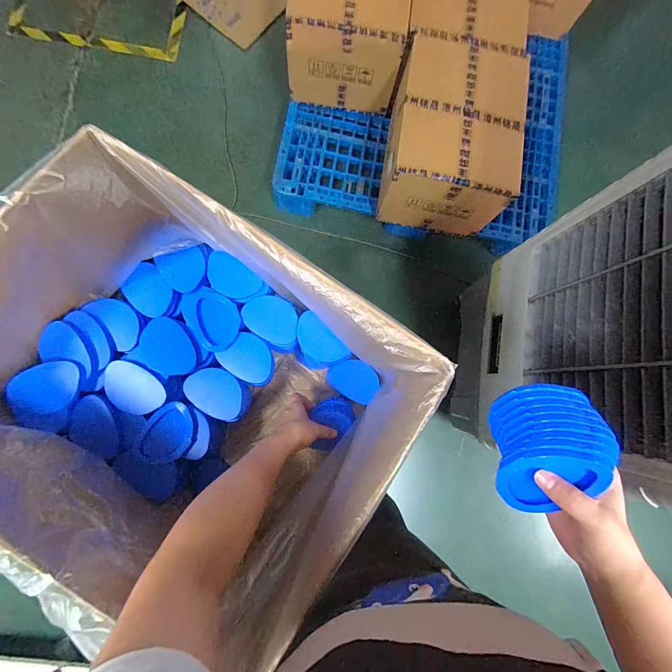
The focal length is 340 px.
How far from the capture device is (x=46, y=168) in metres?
0.355

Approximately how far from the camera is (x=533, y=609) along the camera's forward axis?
3.378 feet

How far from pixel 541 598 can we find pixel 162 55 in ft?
7.918

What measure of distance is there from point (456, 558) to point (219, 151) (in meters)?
1.785

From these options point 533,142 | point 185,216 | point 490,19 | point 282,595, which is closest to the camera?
point 282,595

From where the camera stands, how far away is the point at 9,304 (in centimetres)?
41.9

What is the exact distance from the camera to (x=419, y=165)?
0.953 m

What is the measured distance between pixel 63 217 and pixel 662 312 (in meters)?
0.818

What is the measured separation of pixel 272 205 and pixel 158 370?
1.013 meters

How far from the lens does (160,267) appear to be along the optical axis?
0.527 metres

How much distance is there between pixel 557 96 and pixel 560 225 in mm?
914

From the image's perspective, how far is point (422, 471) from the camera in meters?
1.294

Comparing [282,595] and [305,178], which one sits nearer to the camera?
[282,595]

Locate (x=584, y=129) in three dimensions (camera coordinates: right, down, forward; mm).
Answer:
(1107, -920, 1494)

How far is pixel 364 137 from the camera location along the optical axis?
128.9cm

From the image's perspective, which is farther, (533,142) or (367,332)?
(533,142)

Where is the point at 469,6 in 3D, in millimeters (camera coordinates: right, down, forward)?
(408, -1007, 1027)

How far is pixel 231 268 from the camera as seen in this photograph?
21.38 inches

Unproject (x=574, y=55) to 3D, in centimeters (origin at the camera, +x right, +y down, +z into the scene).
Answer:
(109.5, -129.2, 154.3)

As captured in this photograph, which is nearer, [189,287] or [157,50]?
[189,287]

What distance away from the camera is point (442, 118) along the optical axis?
97.1 cm

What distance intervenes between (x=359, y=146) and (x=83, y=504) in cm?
134.7

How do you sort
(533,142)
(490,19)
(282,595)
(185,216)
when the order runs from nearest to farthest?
(282,595) → (185,216) → (490,19) → (533,142)
